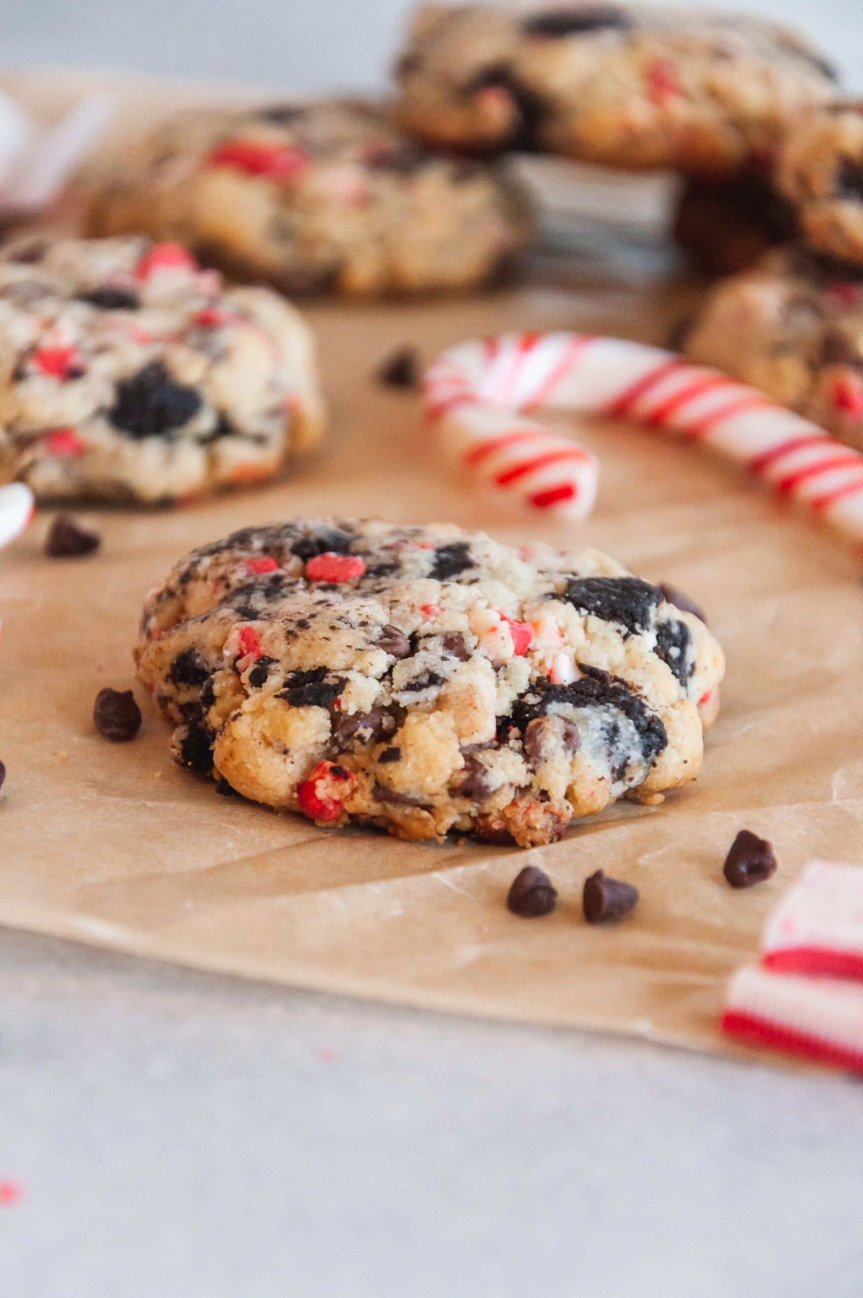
From where the picture was taken, the cookie seen at (x=426, y=680) is about 0.23 m away.
From where the picture was taken, the blurred cookie in background seen at (x=318, y=202) is about 0.36 m away.
Checking the spot at pixel (x=368, y=242) against the spot at pixel (x=386, y=753), the one with less depth is the spot at pixel (x=386, y=753).
From the lens, the spot at pixel (x=518, y=927) is about 0.22 m away.
The estimated depth of the spot at pixel (x=387, y=1106) from the camera is 0.20 m.
